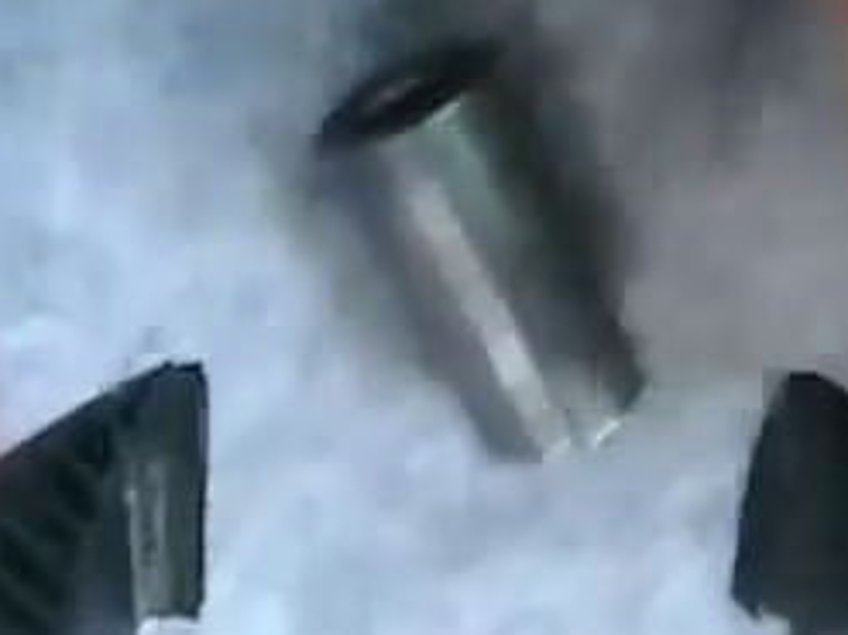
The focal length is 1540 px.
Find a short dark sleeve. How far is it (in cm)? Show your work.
Position in the image: (482, 241)
Edge pixels: (391, 60), (591, 440)
Size in pixels = √((591 − 391)² + (440 − 60)²) = 429 px
Actual size ≈ 4.2 cm
Depth = focal length × actual size / size in pixels = 1540 × 4.2 / 429 = 15.1 cm
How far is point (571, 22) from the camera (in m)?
0.145
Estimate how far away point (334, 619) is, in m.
0.159
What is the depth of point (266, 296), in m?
0.148
